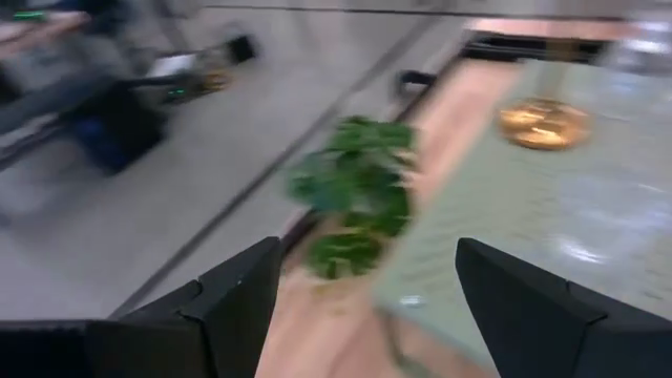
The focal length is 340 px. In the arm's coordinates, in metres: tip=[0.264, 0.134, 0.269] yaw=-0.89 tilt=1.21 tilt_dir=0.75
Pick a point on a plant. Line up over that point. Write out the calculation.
Plant: at (357, 194)
Where the gripper would land: (395, 373)
Error right in the picture ≈ -0.021 m
Error up in the picture ≈ 0.208 m
Picture right, in the arm's axes = (cos(yaw), sin(yaw)) = (cos(-0.89), sin(-0.89)) = (0.629, -0.777)
Picture up, in the arm's axes = (-sin(yaw), cos(yaw)) = (0.777, 0.629)
Move = error right * picture right + error up * picture up = -0.021 * (0.629, -0.777) + 0.208 * (0.777, 0.629) = (0.148, 0.147) m
Target = tip + move = (0.264, 0.134) + (0.148, 0.147) = (0.412, 0.281) m
Length of the move = sqrt(0.148^2 + 0.147^2) = 0.209 m
Already lined up (within 0.02 m)? 0.209 >= 0.02, so no
